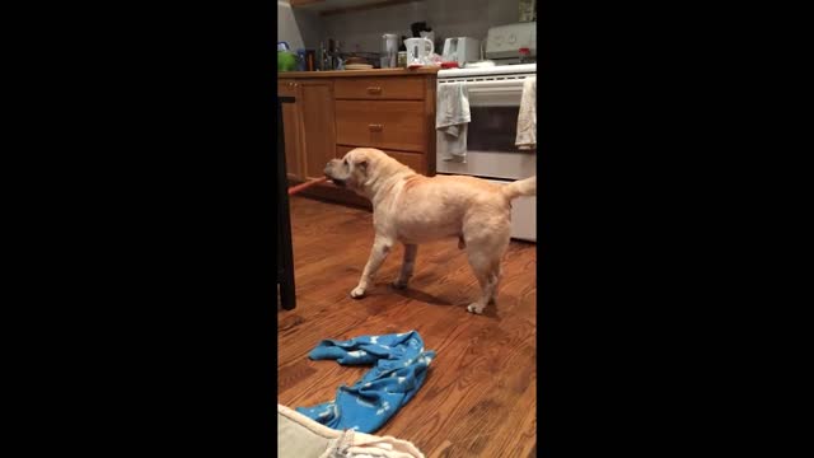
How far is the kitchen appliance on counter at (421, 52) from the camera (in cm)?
336.1
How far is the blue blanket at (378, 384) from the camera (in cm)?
133.3
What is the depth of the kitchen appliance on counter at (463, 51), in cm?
342.2
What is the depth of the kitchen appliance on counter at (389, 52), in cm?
380.5
